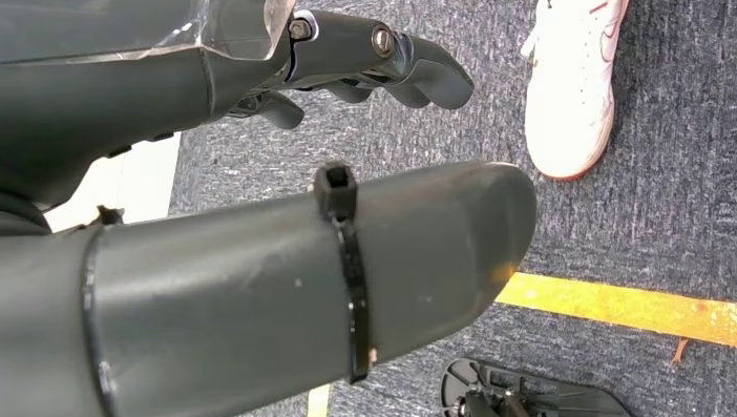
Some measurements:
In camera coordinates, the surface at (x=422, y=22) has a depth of 75.5 cm.
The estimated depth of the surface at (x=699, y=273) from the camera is 50.0 cm.
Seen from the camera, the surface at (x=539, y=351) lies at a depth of 58.2 cm.
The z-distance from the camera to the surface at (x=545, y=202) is 60.2 cm.
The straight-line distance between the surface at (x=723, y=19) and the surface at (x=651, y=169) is 18.1 cm.
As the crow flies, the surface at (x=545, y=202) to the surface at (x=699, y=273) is 18.1 cm.
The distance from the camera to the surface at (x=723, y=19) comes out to 51.9 cm.
